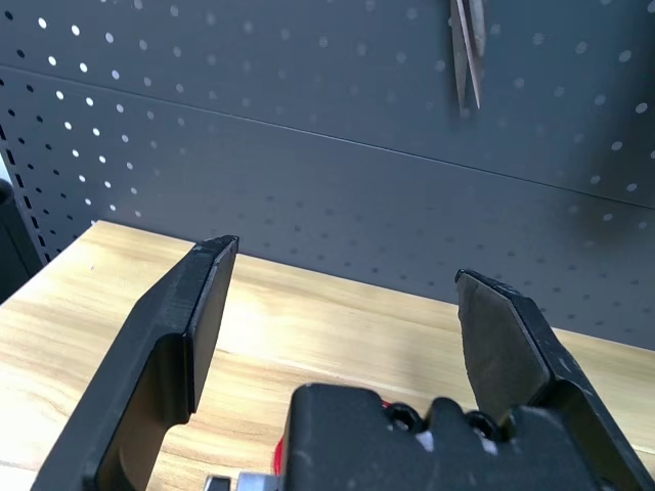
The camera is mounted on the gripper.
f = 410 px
depth check: the spot at (260, 466) vs the spot at (72, 289), which is farther

the spot at (72, 289)

Distance of the spot at (577, 298) from the lens?

approx. 32 centimetres

Of the spot at (635, 148) and the spot at (504, 326), which lies nearer to the camera?

the spot at (504, 326)

Measure how far the spot at (635, 148) and the spot at (644, 273) are from each other.

approx. 11 centimetres

